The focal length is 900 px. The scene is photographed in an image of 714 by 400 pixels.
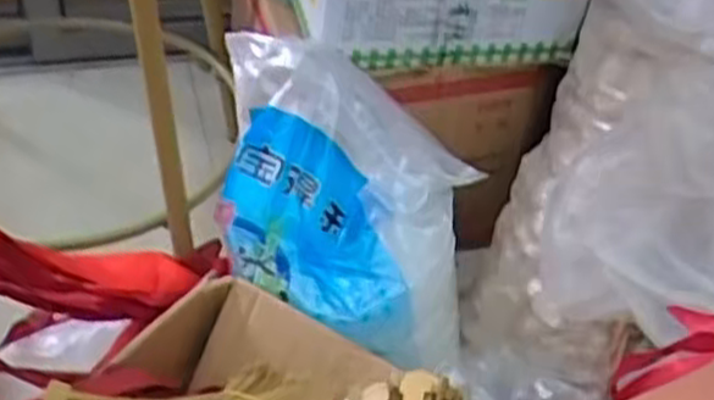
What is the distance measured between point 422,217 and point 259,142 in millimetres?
175

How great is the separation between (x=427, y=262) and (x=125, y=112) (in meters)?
0.627

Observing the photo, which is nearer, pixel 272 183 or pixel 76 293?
pixel 76 293

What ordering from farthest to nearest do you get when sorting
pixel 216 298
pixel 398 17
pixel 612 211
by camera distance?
1. pixel 398 17
2. pixel 216 298
3. pixel 612 211

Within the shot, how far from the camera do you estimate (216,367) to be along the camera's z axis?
0.814m

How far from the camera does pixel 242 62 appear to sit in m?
0.883

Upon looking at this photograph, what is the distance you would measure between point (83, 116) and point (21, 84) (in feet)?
0.340

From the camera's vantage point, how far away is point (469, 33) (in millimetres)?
936

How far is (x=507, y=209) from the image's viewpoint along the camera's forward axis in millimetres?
951

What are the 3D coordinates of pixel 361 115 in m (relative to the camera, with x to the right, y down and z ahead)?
(0.005, -0.083, 0.882)

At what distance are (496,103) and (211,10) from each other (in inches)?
14.54

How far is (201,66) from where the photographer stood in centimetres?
114.3

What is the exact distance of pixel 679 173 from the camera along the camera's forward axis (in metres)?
0.722

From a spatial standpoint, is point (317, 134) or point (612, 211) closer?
point (612, 211)

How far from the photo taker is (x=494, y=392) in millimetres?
837

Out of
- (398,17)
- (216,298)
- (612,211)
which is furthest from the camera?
(398,17)

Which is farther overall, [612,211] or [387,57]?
[387,57]

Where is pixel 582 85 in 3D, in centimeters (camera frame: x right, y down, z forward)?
(21.4, -10.8, 85.7)

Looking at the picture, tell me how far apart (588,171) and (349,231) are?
0.240 metres

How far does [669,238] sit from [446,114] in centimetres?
32.5

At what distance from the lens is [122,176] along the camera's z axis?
1372 mm

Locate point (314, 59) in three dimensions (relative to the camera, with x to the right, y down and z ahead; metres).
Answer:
(-0.041, -0.135, 0.859)

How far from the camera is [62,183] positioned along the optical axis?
115.6 centimetres
